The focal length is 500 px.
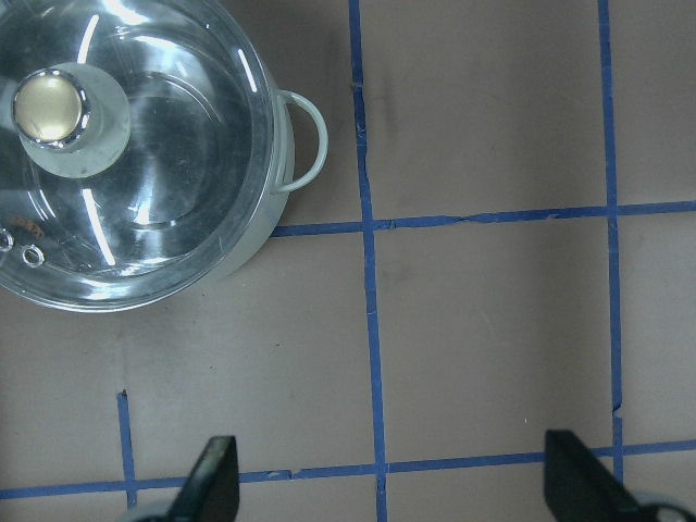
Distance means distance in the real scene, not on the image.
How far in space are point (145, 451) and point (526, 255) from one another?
1.362ft

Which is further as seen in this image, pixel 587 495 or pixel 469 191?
pixel 469 191

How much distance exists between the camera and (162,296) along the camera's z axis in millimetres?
339

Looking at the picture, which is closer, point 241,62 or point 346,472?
point 241,62

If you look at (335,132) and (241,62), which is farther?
(335,132)

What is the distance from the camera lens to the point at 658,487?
19.63 inches

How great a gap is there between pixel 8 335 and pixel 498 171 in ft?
1.62

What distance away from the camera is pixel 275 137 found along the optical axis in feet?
1.13

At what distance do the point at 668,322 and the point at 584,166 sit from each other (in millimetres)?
174

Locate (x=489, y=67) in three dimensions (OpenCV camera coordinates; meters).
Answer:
(0.127, -0.179, 0.473)

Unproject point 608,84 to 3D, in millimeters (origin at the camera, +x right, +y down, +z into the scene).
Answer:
(241, -165, 476)

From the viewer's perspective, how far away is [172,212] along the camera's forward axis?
39.8cm

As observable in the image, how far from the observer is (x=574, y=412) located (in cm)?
49.3

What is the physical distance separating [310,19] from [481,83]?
17.1cm

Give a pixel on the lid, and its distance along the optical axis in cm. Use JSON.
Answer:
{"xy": [163, 197], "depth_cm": 39.4}

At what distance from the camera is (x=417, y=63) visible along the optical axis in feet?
1.55

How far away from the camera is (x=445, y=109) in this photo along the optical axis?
0.47m

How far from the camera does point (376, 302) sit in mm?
483
